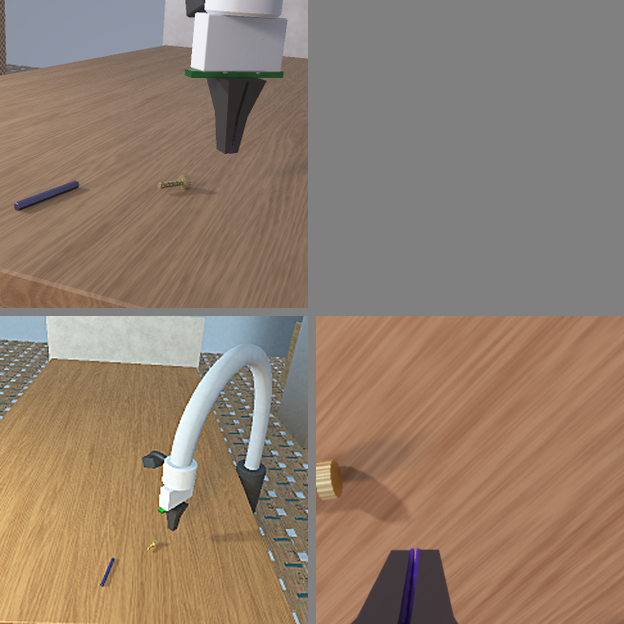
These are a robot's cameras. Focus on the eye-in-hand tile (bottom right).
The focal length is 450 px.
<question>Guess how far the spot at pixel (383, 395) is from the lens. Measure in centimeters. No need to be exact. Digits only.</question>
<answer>16</answer>
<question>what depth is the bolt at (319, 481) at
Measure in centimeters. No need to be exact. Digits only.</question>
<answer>16</answer>
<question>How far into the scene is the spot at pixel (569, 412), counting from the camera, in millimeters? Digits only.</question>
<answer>166</answer>
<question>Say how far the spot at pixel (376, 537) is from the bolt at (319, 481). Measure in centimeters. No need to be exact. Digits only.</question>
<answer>4</answer>
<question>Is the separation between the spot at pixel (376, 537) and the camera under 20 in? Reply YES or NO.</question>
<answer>YES.</answer>
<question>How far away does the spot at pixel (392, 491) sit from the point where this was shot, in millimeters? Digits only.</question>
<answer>174</answer>
